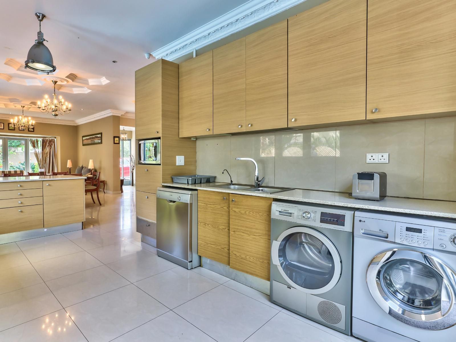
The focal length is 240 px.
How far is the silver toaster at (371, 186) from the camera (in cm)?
169.2
